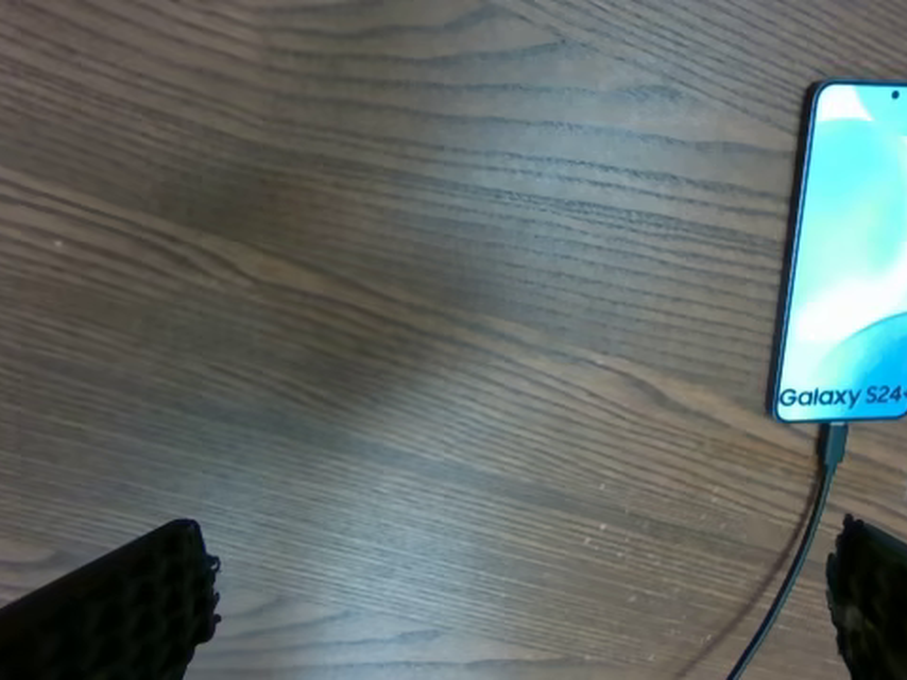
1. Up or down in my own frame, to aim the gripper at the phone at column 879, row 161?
Up.
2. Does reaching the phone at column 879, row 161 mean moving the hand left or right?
Right.
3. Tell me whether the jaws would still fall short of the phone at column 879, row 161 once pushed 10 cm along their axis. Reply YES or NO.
YES.
